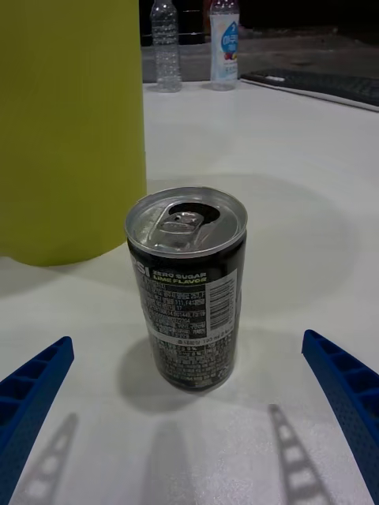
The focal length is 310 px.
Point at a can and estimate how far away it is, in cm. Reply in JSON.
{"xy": [187, 260], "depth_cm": 11.6}
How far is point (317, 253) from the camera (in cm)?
26.7
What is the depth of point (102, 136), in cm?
22.6
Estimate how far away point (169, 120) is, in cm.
58.2
